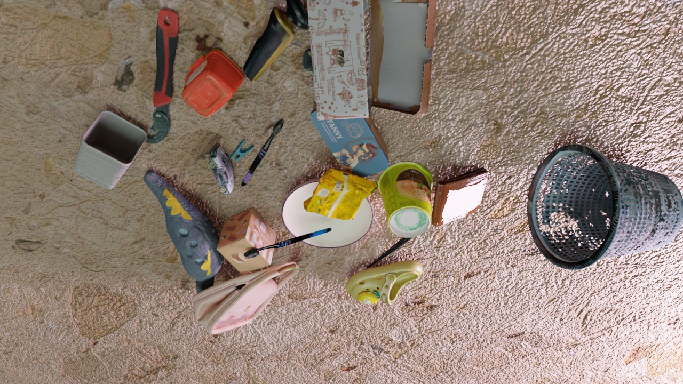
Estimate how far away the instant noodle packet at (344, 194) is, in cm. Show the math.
Endpoints: (304, 207), (376, 184)
Physical size ≈ 14.3 cm
Apparent size = sqrt((376 - 304)^2 + (207 - 184)^2) = 76 px
Focal length ≈ 490 px
Depth = focal length * physical size / apparent size = 490 * 14.3 / 76 = 92.2 cm
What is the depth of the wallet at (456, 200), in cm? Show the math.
Endpoints: (432, 224), (488, 171)
Physical size ≈ 15.1 cm
Apparent size = sqrt((488 - 432)^2 + (224 - 171)^2) = 77 px
Depth = focal length * physical size / apparent size = 490 * 15.1 / 77 = 96.1 cm
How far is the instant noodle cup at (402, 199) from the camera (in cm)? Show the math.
Endpoints: (405, 161), (405, 237)
Physical size ≈ 14.8 cm
Apparent size = 237 - 161 = 76 px
Depth = focal length * physical size / apparent size = 490 * 14.8 / 76 = 95.4 cm
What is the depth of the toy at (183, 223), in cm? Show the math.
Endpoints: (153, 170), (208, 287)
Physical size ≈ 27.9 cm
Apparent size = sqrt((208 - 153)^2 + (287 - 170)^2) = 129 px
Depth = focal length * physical size / apparent size = 490 * 27.9 / 129 = 106.0 cm
